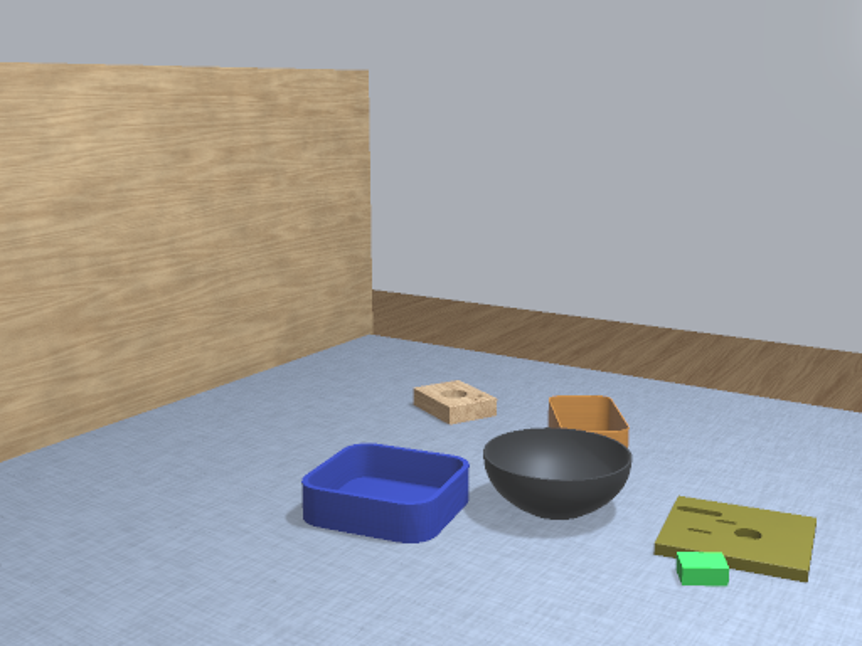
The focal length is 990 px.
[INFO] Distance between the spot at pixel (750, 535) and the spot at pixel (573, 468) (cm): 23.1
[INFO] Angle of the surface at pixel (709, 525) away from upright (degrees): 89
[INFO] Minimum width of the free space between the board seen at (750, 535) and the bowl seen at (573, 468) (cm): 5.8
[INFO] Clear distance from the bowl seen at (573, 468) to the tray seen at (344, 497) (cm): 1.9
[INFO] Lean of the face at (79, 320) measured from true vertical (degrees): 0
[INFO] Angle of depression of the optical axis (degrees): 13
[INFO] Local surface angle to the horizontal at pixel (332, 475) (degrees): 90
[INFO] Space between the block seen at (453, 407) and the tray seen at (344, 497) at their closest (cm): 22.3
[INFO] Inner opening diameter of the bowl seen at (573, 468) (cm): 16.7
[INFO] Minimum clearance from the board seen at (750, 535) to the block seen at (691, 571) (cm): 0.7
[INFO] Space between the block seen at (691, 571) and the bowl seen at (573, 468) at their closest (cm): 10.9
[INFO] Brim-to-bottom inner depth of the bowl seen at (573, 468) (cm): 6.5
